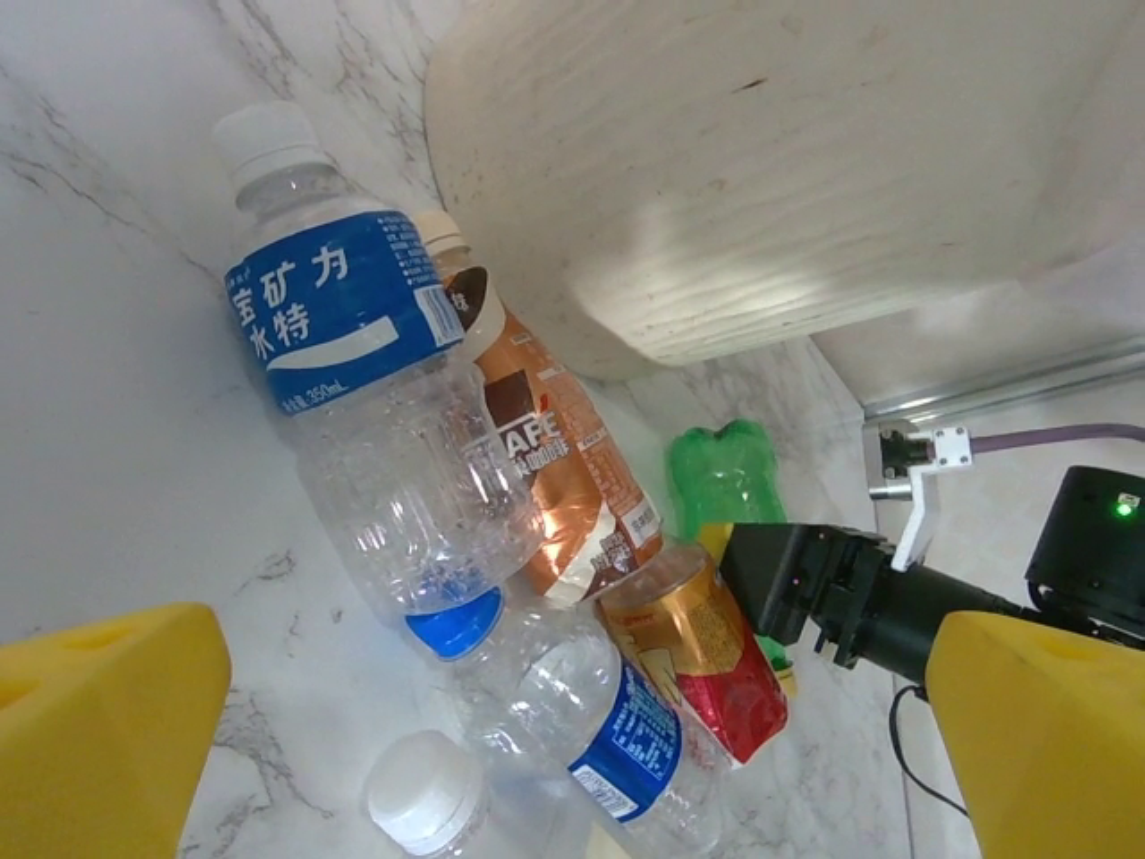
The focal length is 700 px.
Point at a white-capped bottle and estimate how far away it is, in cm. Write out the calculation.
Position in the image: (340, 303)
Edges: (255, 106), (466, 600)
Size in pixels = √((466 − 255)² + (600 − 106)²) = 537 px
Actual size ≈ 16.1 cm
Distance = focal length × actual size ÷ size in pixels = 700 × 16.1 ÷ 537 = 21.0 cm
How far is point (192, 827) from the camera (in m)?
0.18
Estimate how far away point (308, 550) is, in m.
0.23
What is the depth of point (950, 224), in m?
0.24
